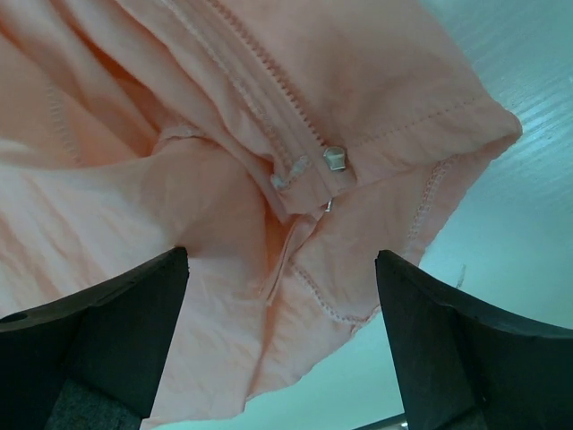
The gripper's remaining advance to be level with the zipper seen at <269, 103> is 1.5 inches.
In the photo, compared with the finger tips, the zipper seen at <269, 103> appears higher.
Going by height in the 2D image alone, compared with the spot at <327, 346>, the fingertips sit higher.
